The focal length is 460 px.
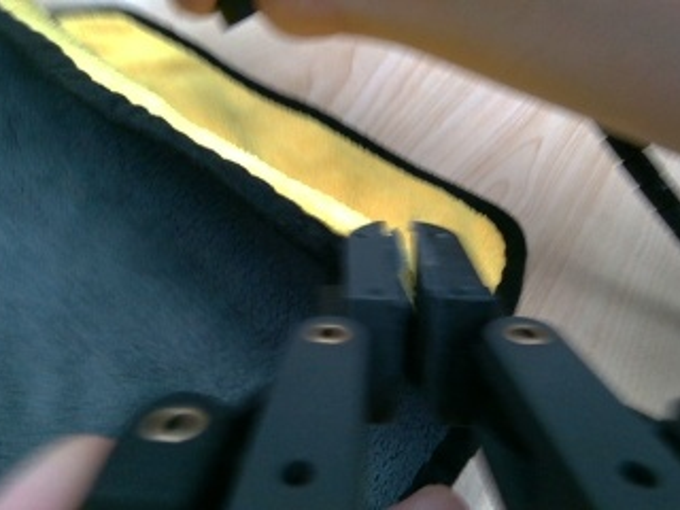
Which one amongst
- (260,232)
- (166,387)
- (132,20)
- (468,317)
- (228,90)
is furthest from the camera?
(132,20)

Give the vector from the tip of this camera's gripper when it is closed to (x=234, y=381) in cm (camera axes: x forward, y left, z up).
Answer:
(5.5, 5.1, -4.3)

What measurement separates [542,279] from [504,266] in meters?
0.018

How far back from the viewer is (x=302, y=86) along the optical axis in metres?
0.273

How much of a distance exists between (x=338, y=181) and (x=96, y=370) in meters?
0.130

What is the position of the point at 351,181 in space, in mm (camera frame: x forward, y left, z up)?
(226, -6, 36)

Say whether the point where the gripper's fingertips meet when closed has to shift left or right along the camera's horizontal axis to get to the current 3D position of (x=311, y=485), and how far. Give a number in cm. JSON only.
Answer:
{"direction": "left", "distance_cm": 1.6}

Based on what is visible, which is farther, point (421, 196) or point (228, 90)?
point (228, 90)

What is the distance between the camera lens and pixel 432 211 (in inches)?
8.70

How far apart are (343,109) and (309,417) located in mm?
232

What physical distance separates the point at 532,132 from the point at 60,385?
0.268 meters

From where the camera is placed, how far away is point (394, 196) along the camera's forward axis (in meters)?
0.224

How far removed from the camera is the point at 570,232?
0.735 feet

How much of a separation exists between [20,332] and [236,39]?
0.213 meters

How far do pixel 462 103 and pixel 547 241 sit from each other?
114mm

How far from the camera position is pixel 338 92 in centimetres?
27.5

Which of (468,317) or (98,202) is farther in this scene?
(98,202)

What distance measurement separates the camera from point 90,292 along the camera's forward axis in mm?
184

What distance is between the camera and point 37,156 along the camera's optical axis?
8.46 inches

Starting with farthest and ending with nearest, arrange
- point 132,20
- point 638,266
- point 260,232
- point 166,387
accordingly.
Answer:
point 132,20 → point 638,266 → point 260,232 → point 166,387

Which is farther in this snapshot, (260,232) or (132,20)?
(132,20)

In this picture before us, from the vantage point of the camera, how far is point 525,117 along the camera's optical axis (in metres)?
0.283

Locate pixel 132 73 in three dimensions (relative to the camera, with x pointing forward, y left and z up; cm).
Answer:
(24.9, 11.1, 9.7)

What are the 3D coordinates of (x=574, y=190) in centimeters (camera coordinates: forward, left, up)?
(24.4, -12.7, 3.5)

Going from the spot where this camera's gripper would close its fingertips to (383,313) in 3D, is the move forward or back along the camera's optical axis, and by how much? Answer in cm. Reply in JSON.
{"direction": "back", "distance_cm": 2.7}

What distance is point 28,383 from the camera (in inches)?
6.39

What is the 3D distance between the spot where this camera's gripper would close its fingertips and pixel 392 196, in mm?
117
